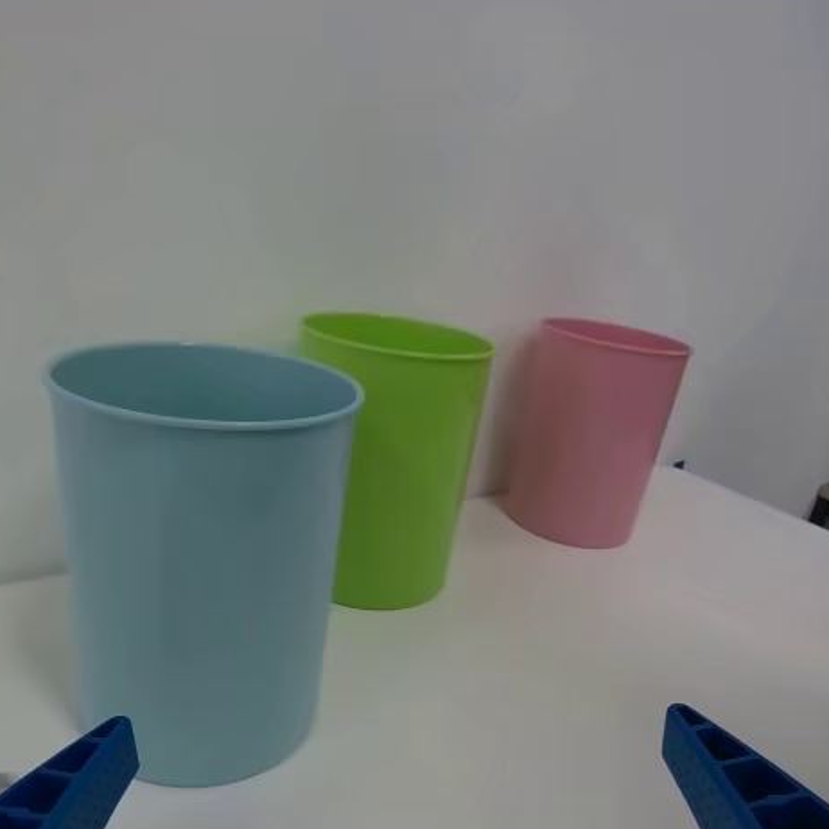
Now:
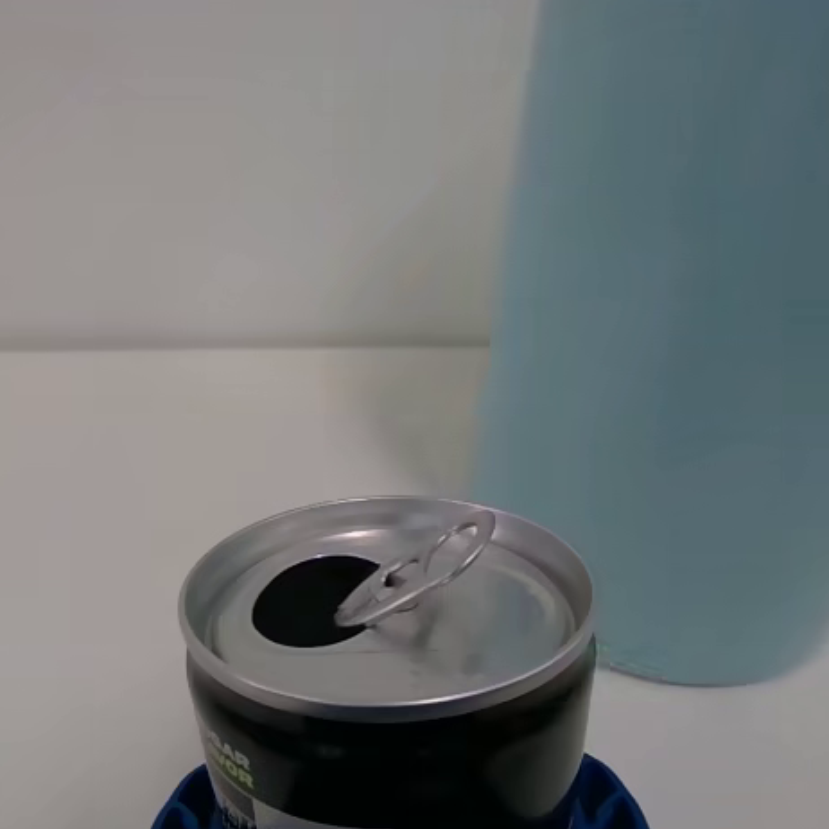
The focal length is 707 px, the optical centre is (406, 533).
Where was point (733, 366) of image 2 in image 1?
[176, 623]
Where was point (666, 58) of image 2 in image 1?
[104, 505]
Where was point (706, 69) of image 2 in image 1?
[120, 511]
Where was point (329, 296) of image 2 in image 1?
out of view
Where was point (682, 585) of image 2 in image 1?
[196, 728]
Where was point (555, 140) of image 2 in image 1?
[71, 523]
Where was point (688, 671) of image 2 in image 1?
[220, 774]
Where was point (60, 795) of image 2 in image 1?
out of view
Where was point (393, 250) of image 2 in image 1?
[25, 510]
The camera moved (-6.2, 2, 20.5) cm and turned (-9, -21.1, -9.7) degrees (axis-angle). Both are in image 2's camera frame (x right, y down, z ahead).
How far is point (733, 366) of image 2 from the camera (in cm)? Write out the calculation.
Same point in image 1: (176, 623)
Lens distortion: small
Without the rotation = (176, 623) rotated by (9, 21.1, 9.7) degrees = (442, 493)
Disparity in x = 442 - 733 = -291 px
Pixels from centre = 442 - 406 = 36 px
Depth = (focal length * move right - pixels from centre * move ahead) / disparity = (707 * (-6.2) - 36 * 20.5) / (-291) = (-4383.4 - 738) / (-291) = -5121.4 / (-291) = 17.6 cm
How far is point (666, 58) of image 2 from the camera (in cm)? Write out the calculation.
Same point in image 1: (104, 505)
Lens distortion: small
Without the rotation = (104, 505) rotated by (9, 21.1, 9.7) degrees = (394, 372)
Disparity in y = 372 - 58 = 314 px
Pixels from centre = 372 - 533 = -161 px
Depth = (focal length * move down - pixels from centre * move ahead) / disparity = (707 * 2 - (-161) * 20.5) / 314 = (1414 - (-3300.5)) / 314 = 4714.5 / 314 = 15.0 cm
